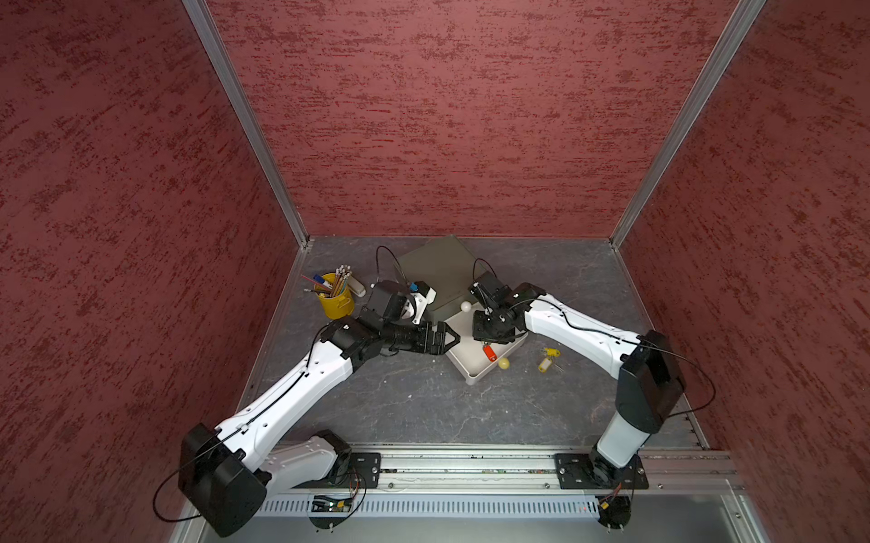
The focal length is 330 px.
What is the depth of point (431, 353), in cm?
65.3
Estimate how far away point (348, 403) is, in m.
0.855
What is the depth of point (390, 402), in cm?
85.7
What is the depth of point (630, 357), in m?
0.466
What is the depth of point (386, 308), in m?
0.580
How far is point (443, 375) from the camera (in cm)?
90.4
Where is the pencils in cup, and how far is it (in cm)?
(333, 289), 93.7 cm
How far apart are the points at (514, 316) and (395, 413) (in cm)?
44.3
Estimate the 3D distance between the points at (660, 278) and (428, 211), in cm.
78.8
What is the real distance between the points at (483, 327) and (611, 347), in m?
0.327
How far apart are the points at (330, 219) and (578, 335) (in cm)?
98.2
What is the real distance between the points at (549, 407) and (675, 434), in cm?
31.2
